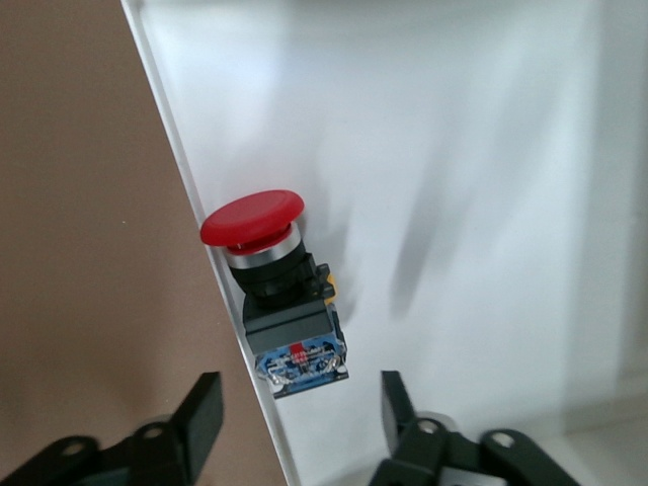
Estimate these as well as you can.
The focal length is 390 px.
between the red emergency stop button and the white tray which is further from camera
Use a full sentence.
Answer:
Of the red emergency stop button and the white tray, the more distant from the viewpoint is the white tray.
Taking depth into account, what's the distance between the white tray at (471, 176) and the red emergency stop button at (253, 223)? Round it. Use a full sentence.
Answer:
Measured in 3D, the distance from the white tray at (471, 176) to the red emergency stop button at (253, 223) is 11 centimetres.
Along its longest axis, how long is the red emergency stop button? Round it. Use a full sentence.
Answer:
At full length, the red emergency stop button measures close to 4 centimetres.
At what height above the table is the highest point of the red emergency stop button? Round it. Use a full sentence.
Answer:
Measured up from the table, the highest point of the red emergency stop button is at 17 centimetres.
